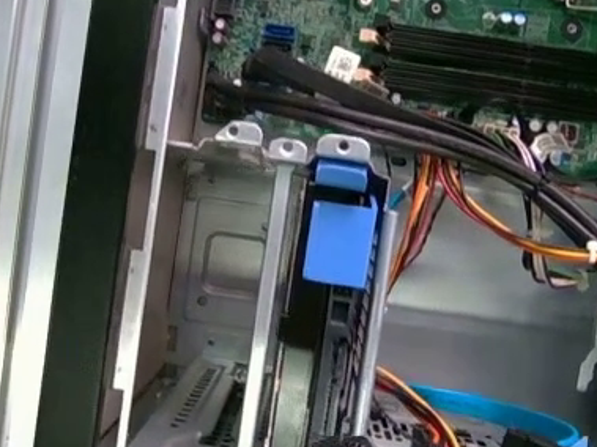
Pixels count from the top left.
which nearer the spot at [255, 117] vs the spot at [293, 365]: the spot at [293, 365]
estimated depth of the spot at [172, 280]: 35.3 cm
the spot at [520, 63] depth: 33.0 cm
more distant of the spot at [348, 155] / the spot at [394, 59]: the spot at [394, 59]
lens-to-spot at [433, 76] distance: 33.2 cm
estimated 3D distance, the spot at [394, 59] to the spot at [293, 365]: 19.2 cm
